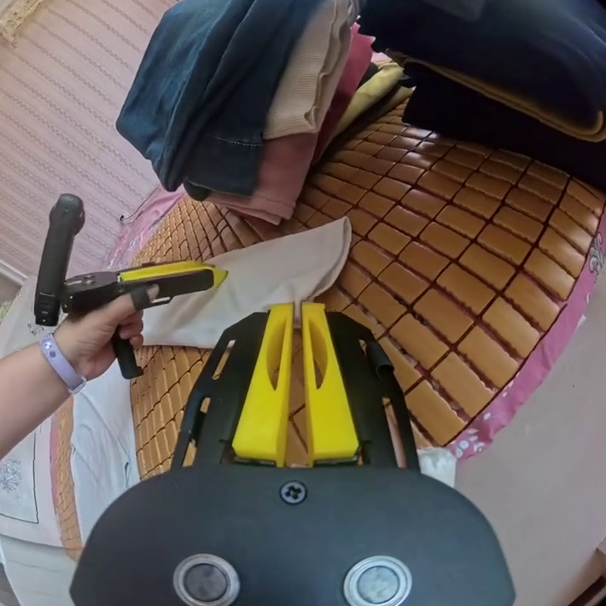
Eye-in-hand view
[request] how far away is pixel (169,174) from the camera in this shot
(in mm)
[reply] about 193 millimeters
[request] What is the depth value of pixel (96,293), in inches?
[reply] about 6.5 inches
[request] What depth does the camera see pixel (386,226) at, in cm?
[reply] about 19.6 centimeters
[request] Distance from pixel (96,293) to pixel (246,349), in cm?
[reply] about 18.5 centimeters
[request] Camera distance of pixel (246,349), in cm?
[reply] about 8.8 centimeters
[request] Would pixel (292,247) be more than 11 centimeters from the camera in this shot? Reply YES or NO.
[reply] YES
